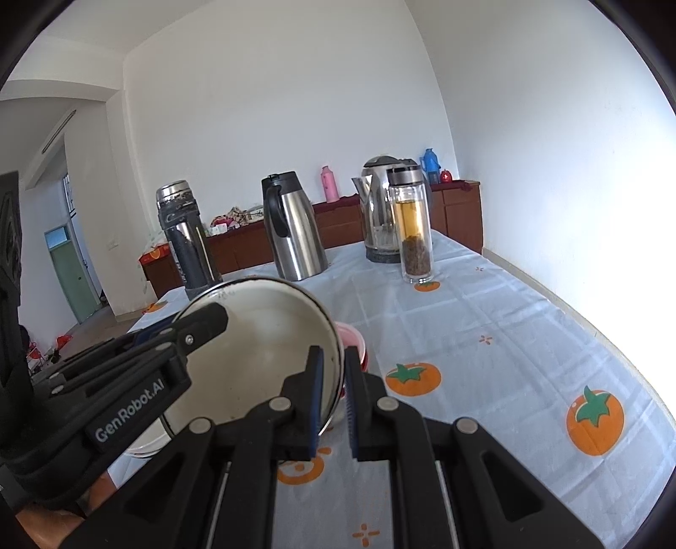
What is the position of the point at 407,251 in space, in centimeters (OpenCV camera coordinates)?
(14.5, -7.0, 46.8)

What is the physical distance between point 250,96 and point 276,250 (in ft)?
8.038

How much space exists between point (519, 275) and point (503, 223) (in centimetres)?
46.5

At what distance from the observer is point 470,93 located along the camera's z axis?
5.011ft

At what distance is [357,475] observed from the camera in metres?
0.180

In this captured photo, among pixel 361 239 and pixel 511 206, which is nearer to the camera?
pixel 511 206

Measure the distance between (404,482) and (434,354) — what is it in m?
0.278

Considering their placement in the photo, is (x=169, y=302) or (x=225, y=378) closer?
(x=225, y=378)

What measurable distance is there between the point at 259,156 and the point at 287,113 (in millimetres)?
531

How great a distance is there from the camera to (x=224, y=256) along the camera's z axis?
2.320 meters

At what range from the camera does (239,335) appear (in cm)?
15.1

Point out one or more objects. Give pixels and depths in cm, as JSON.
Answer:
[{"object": "pink bowl", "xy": [352, 337], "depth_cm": 26.2}]

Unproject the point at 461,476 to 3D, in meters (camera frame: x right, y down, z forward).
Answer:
(0.034, 0.049, 0.048)

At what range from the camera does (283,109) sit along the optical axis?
2.108 m

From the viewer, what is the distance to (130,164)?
7.158ft

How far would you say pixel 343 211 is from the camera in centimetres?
222.3

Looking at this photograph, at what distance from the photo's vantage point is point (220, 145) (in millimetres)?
2238

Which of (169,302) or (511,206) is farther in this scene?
(511,206)
